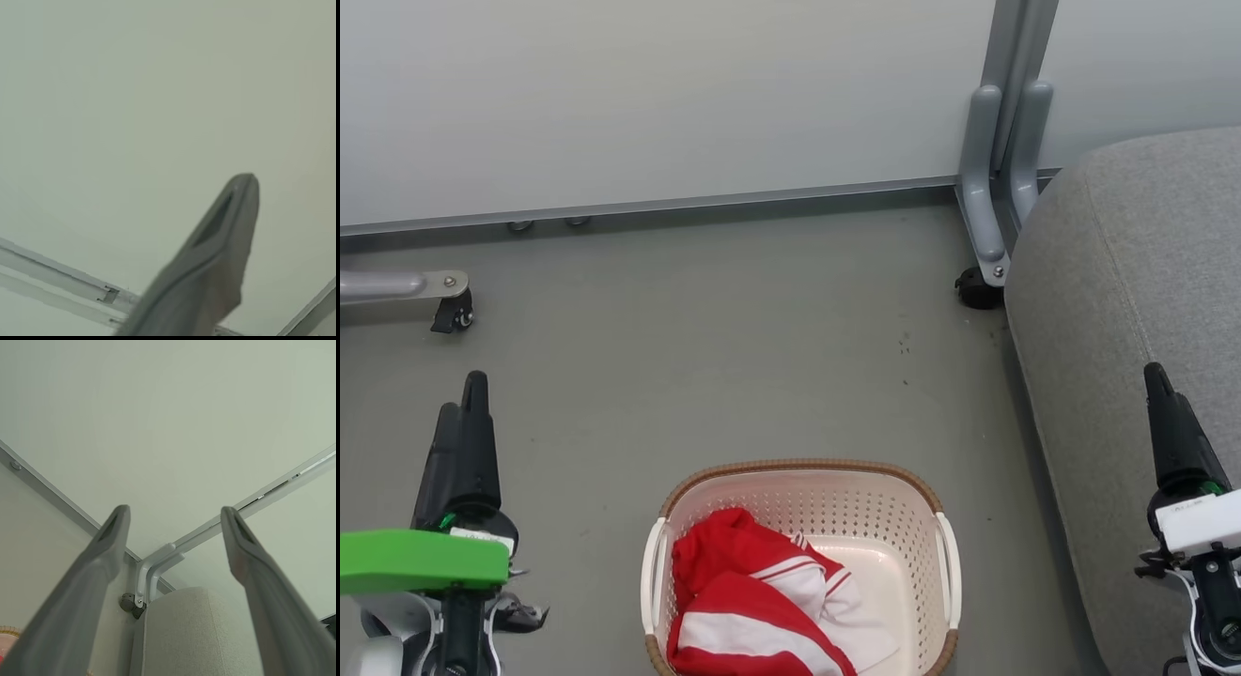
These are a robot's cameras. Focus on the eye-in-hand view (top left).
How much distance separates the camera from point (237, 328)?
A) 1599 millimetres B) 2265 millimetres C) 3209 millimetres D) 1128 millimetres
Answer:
D)
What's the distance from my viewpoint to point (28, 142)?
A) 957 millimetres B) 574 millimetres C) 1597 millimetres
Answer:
A)
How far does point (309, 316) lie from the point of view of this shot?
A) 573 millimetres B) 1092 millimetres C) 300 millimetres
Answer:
B)
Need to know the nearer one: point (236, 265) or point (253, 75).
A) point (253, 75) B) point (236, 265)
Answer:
B)
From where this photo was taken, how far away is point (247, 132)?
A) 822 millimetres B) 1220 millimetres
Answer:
A)
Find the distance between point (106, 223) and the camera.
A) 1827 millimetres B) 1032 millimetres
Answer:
B)
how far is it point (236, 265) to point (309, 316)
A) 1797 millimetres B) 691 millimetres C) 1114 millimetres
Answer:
C)
